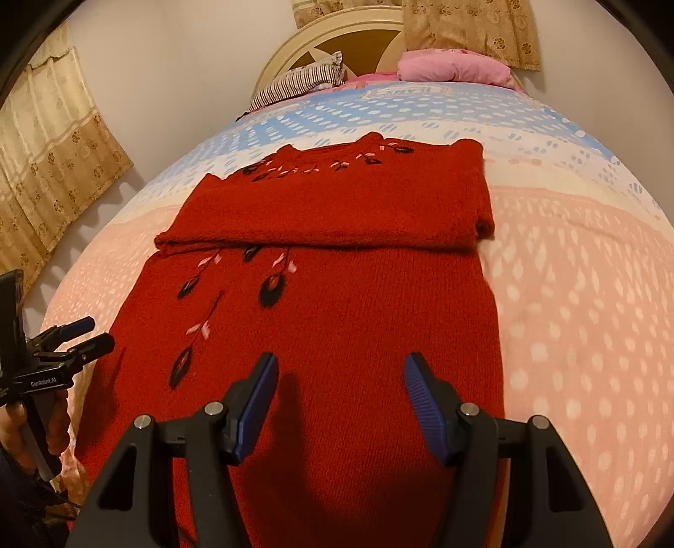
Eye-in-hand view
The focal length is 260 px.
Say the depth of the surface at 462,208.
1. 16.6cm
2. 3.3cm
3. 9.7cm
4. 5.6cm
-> 1
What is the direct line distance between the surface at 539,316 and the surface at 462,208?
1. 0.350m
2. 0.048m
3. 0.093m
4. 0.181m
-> 3
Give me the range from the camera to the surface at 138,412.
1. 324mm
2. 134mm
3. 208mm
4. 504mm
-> 2
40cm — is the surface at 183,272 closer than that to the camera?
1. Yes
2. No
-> 1
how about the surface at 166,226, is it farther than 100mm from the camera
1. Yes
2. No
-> 1
